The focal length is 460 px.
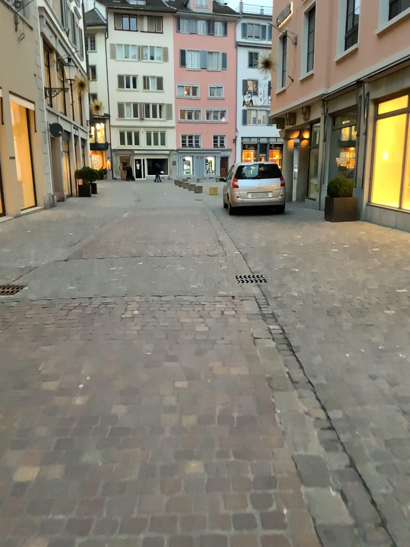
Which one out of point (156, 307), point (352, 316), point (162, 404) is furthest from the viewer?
point (156, 307)

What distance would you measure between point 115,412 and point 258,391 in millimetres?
838

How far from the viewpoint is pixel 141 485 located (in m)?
1.89

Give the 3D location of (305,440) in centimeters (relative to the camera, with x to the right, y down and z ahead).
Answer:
(49, 84, 221)

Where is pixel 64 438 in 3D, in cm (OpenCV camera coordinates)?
(-69, 83, 223)

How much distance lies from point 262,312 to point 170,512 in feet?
8.13

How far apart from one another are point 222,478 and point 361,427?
0.82 metres

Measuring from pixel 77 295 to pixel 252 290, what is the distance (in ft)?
5.81

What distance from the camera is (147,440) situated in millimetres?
2211

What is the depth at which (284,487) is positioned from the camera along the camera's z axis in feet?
6.15

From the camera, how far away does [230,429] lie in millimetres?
2305

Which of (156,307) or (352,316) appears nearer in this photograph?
(352,316)

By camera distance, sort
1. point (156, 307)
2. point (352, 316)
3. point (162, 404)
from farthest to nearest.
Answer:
point (156, 307) > point (352, 316) > point (162, 404)

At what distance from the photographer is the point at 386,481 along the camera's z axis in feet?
6.31

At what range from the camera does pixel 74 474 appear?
1965 millimetres

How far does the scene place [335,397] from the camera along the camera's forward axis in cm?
261

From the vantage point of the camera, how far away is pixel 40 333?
3664 millimetres

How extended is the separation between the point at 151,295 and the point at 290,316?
141 centimetres

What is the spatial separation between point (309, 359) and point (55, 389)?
167 centimetres

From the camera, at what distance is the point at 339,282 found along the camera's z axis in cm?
478

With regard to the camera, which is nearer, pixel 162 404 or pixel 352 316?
pixel 162 404

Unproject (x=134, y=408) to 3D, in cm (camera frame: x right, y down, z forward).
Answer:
(-38, 77, 250)
